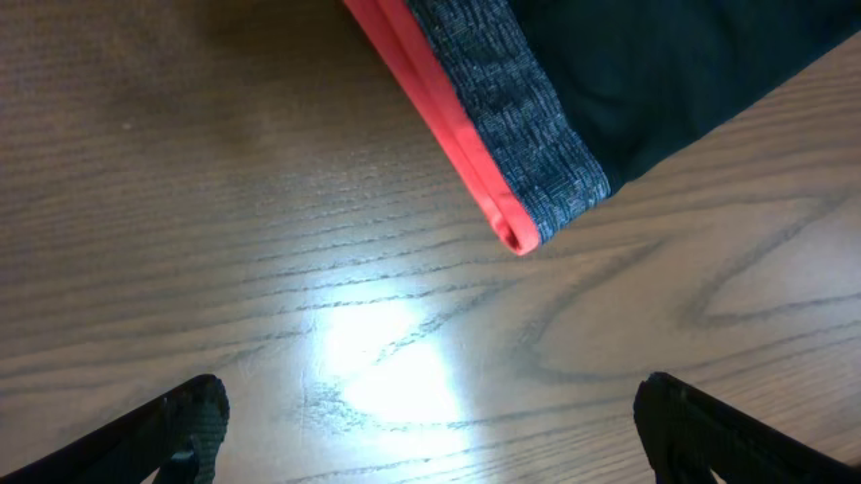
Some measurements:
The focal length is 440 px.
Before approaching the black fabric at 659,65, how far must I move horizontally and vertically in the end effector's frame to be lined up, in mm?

98 millimeters to the right, 59 millimeters up

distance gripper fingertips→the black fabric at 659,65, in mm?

174 millimeters

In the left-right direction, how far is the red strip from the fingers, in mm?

16 millimeters to the left

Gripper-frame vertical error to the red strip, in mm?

73 millimeters up

